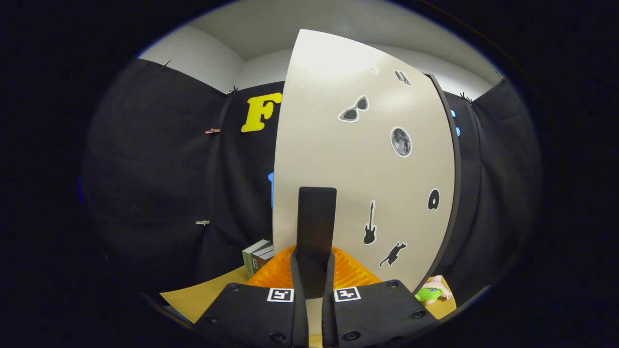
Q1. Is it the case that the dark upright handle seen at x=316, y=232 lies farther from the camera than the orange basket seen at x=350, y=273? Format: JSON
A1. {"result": true}

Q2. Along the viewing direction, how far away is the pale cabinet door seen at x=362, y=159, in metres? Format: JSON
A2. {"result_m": 0.160}

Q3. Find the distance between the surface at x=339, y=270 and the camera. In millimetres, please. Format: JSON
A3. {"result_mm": 99}

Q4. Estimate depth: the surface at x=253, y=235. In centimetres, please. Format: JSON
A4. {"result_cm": 77.2}

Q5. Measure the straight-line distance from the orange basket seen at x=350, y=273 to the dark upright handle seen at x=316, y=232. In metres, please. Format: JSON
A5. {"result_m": 0.047}

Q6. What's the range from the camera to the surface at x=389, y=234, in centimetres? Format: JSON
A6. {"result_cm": 16.3}

